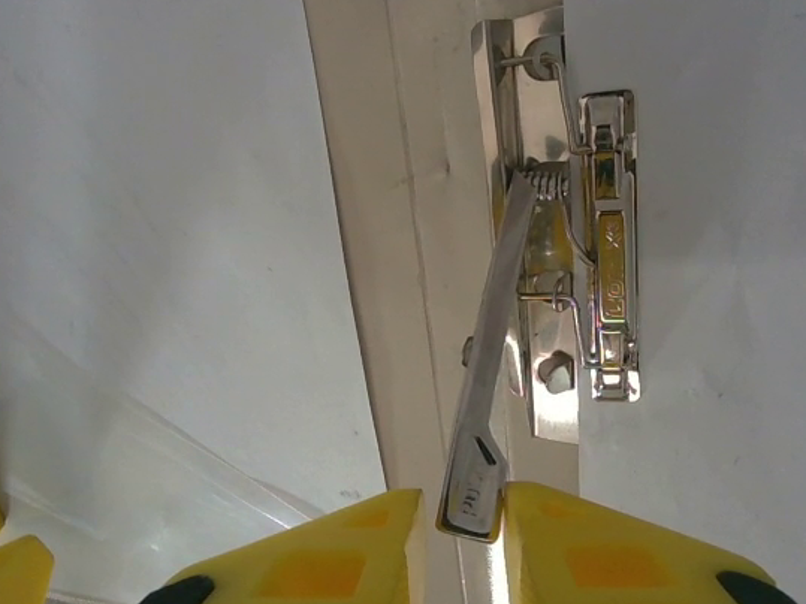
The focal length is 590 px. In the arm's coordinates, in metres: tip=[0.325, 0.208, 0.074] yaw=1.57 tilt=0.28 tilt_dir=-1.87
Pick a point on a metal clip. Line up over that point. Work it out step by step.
Metal clip: pixel (594, 293)
Going straight down, the gripper lands at: (464, 513)
Gap right in the picture ≈ 0.017 m
Gap up in the picture ≈ 0.019 m
Picture right, in the arm's axes = (cos(yaw), sin(yaw)) = (cos(1.57), sin(1.57)) = (0.001, 1.000)
Picture up, in the arm's axes = (-sin(yaw), cos(yaw)) = (-1.000, 0.001)
Move = gap right · picture right + gap up · picture up = 0.017 · (0.001, 1.000) + 0.019 · (-1.000, 0.001) = (-0.019, 0.017) m
Target = tip + move = (0.325, 0.208) + (-0.019, 0.017) = (0.306, 0.225) m
Distance to move = √((-0.019)² + 0.017²) = 0.025 m
Lined up already (within 0.02 m)? 0.025 ≥ 0.02, so no
